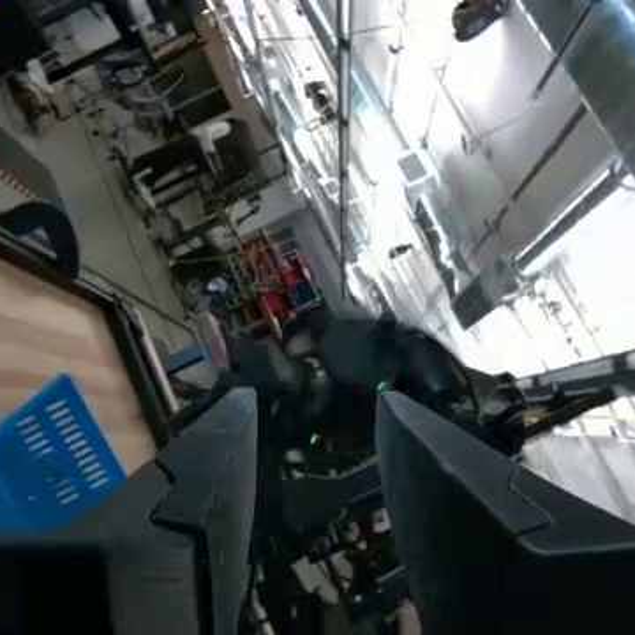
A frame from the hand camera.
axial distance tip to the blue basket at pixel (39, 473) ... 0.256 meters
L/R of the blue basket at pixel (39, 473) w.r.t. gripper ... left
